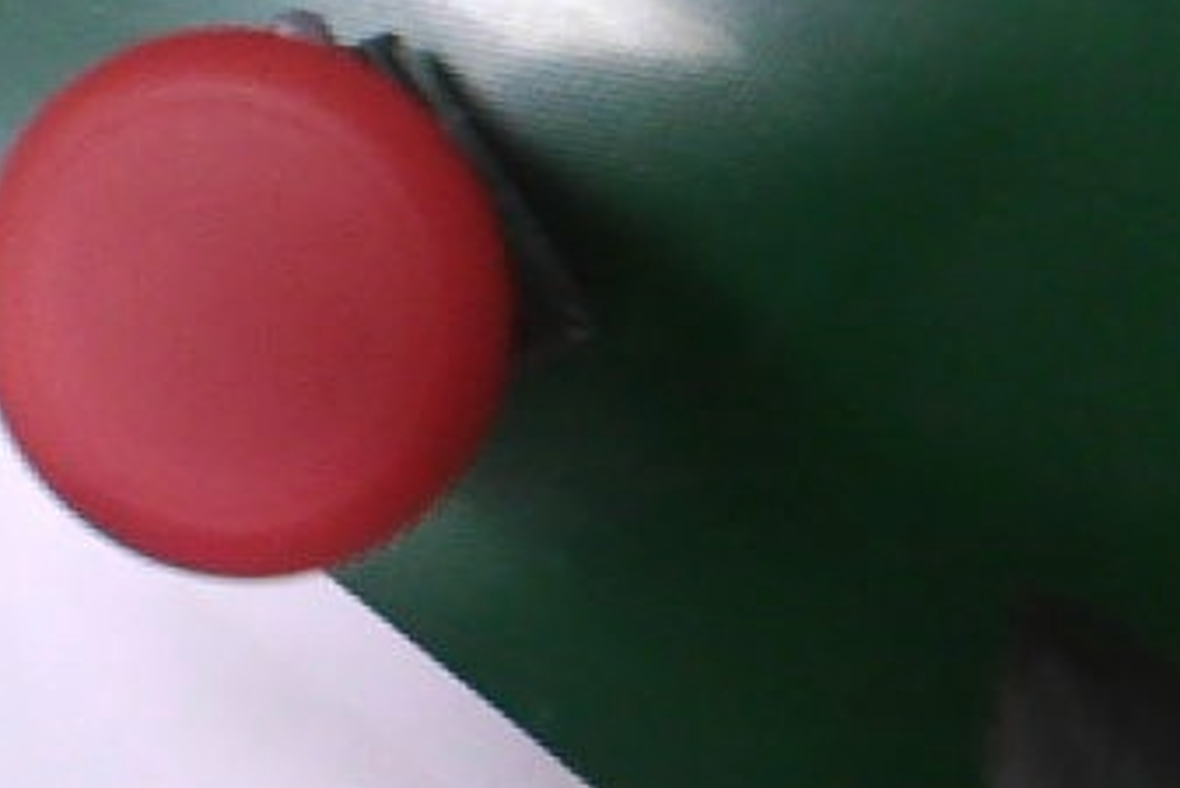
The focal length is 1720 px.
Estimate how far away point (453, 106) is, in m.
0.19
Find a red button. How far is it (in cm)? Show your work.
Pixel: (246, 281)
Opposite edges: (245, 29), (245, 572)
Apparent size = 572 − 29 = 543 px
Real size ≈ 3.1 cm
Distance = focal length × real size / apparent size = 1720 × 3.1 / 543 = 9.8 cm
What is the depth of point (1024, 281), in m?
0.18
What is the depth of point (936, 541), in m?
0.18
